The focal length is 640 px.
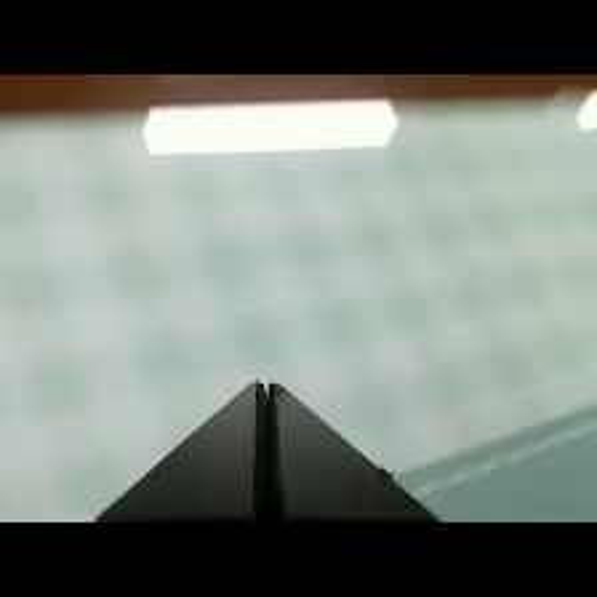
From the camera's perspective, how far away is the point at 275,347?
1.740 ft

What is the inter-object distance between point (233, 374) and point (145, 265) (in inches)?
4.50

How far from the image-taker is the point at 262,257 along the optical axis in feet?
1.86

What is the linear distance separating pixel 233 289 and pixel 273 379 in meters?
0.08

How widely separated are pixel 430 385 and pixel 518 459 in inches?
4.09

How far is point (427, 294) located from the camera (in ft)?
2.04

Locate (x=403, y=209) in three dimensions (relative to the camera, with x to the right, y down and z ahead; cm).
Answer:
(12.9, -10.2, 65.6)

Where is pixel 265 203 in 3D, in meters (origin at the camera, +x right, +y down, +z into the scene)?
(-0.012, -0.098, 0.593)

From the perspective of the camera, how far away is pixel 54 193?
52.0cm

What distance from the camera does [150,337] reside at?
0.49 meters

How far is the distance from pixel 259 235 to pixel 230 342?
0.11 meters

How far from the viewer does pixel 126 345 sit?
1.592 feet

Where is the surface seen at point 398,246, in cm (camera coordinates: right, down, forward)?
(11.8, -6.2, 63.1)

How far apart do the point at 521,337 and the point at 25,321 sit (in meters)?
0.46

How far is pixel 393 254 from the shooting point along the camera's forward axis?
62.3 centimetres

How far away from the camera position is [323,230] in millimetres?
605

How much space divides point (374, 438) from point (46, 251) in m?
0.30

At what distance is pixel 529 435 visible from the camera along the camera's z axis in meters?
0.59
